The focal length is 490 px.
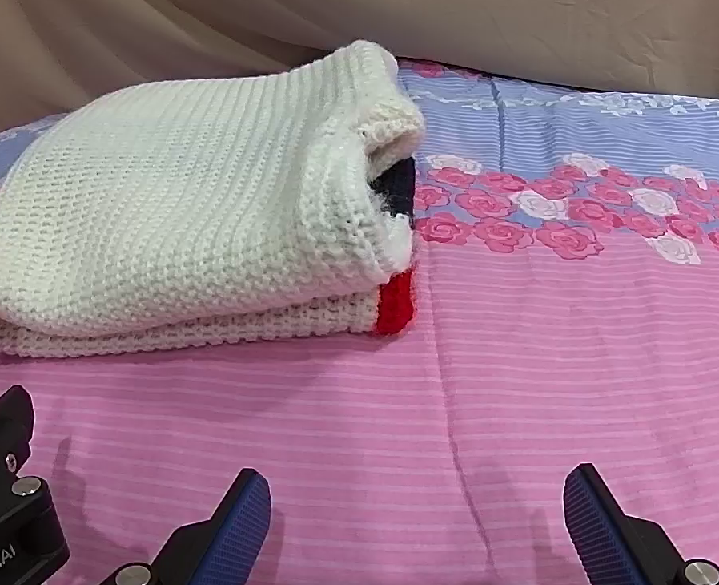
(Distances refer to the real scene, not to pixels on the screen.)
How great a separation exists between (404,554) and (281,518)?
49 mm

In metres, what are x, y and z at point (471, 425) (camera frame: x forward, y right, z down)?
(0.197, 0.046, 0.055)

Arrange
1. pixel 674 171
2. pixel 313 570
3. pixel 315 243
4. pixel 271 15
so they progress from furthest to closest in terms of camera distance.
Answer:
pixel 271 15
pixel 674 171
pixel 315 243
pixel 313 570

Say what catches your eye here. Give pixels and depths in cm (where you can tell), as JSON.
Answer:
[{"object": "garment", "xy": [176, 212]}, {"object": "sheet", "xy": [657, 373], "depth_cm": 20.6}]

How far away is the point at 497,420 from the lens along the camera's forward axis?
7.79 inches

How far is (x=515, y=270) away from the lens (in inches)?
10.55

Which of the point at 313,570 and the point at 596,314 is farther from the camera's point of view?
the point at 596,314

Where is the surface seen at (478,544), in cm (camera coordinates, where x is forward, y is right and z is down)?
(16.0, 4.2, 9.0)

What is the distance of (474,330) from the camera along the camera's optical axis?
0.236 metres

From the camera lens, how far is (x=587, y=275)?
263 millimetres

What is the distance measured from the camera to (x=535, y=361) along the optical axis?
0.220 m

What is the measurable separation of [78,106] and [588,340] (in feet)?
2.367

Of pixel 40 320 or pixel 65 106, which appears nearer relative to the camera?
pixel 40 320

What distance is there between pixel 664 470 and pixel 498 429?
74 millimetres

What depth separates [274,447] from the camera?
0.200m

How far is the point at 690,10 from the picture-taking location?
43.1 cm

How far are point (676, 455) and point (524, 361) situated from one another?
0.083 metres

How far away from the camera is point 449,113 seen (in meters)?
0.464
